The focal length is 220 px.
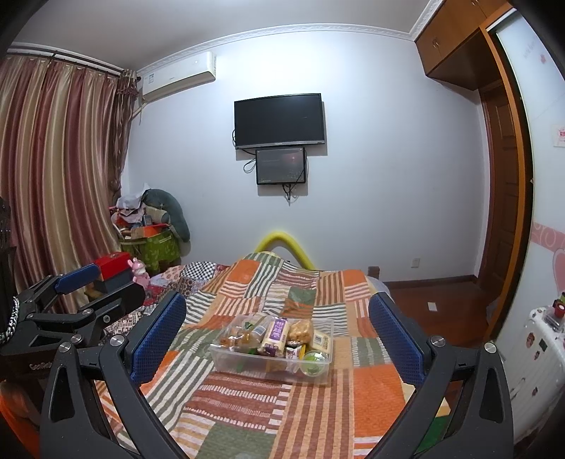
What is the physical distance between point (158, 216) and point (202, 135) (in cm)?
84.0

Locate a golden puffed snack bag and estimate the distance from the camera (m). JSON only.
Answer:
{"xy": [300, 330], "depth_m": 0.431}

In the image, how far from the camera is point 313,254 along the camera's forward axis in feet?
6.025

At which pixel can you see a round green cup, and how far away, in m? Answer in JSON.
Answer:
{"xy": [311, 359], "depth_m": 0.378}

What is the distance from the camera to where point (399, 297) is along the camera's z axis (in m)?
1.617

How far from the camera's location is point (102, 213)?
1.501 meters

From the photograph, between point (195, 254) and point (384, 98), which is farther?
point (195, 254)

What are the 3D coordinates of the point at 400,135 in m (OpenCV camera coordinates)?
(1.029, -0.817, 1.463)

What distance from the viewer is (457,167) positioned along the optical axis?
1.402m

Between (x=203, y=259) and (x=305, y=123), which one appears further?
(x=203, y=259)

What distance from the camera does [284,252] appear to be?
1.859m

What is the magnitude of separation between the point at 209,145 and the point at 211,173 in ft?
0.819

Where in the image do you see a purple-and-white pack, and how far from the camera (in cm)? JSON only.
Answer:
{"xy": [277, 334], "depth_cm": 41.6}

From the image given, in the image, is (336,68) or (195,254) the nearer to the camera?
(336,68)

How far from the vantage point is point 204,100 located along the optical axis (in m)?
1.669

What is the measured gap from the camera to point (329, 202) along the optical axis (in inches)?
67.30

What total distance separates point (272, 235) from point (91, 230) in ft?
5.396

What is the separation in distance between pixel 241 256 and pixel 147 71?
235.2 centimetres

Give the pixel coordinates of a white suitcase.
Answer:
(536, 353)

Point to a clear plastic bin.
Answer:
(226, 357)

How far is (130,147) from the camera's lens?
189.6 centimetres

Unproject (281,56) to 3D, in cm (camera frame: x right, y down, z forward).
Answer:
(5.0, -157.5, 145.7)
